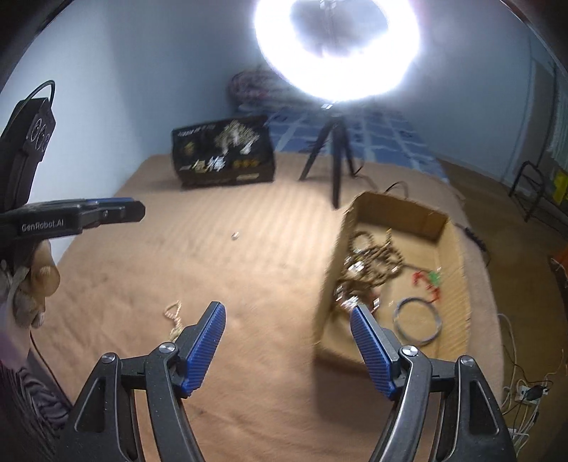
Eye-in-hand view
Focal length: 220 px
1. What's the camera depth reading for point 306,424 in metres? Return JSON.
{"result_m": 0.175}
2. Point 151,299 and the box seen at 397,210: distance in metres? Return JSON.
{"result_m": 0.421}
3. what depth is the box seen at 397,210 at
Use metres. Return JSON.
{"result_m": 0.327}
4. So which is further, point 197,279 or point 231,170? Return JSON.
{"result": "point 231,170"}
5. From where this photo was taken, how far away is point 405,340 in metres? Return JSON.
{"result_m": 0.220}
6. Compare point 367,76 with point 318,199: which one is closer to the camera? Return JSON.
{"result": "point 367,76"}
